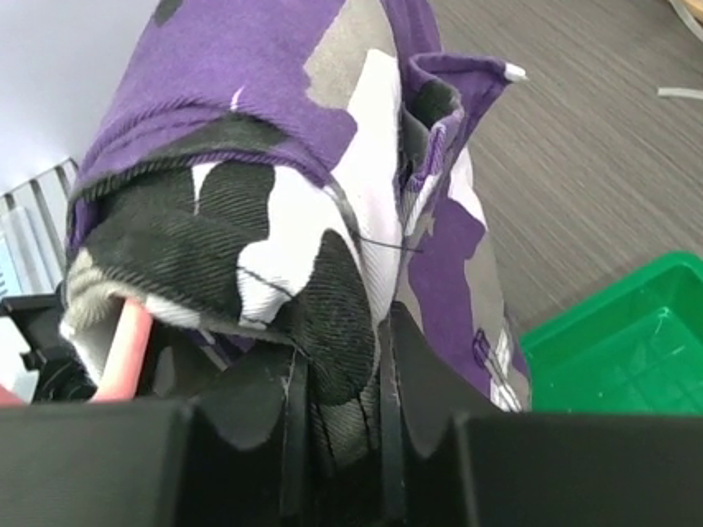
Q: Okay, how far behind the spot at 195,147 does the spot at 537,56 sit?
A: 525 mm, approximately.
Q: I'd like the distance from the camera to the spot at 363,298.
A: 107 mm from the camera.
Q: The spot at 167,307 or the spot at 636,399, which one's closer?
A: Closer: the spot at 167,307
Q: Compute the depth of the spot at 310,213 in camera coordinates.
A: I'd say 107 mm.
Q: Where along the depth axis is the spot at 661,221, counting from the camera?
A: About 519 mm from the camera.
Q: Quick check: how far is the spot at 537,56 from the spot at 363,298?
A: Roughly 597 mm.
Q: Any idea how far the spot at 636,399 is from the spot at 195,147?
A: They're about 430 mm apart.
